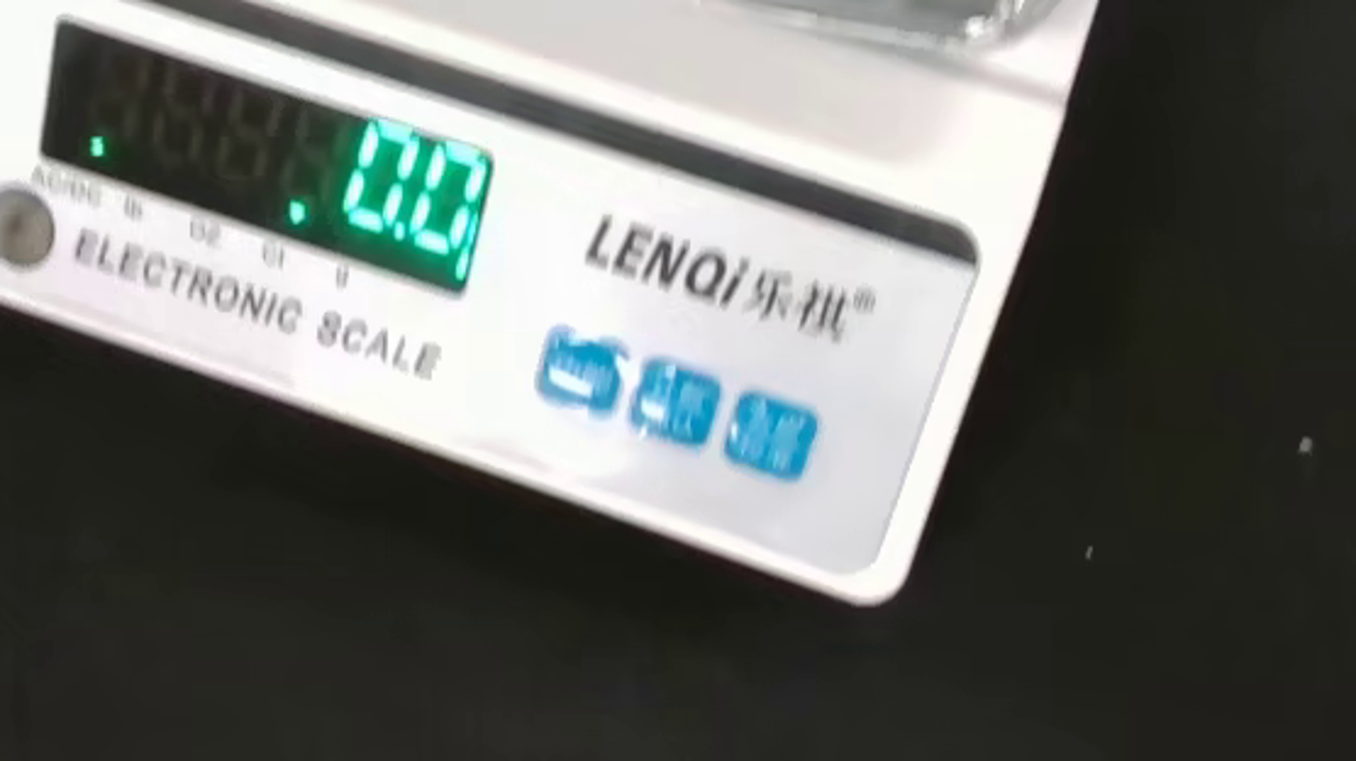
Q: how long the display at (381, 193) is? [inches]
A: 2.9
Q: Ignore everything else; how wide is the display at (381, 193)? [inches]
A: 0.9
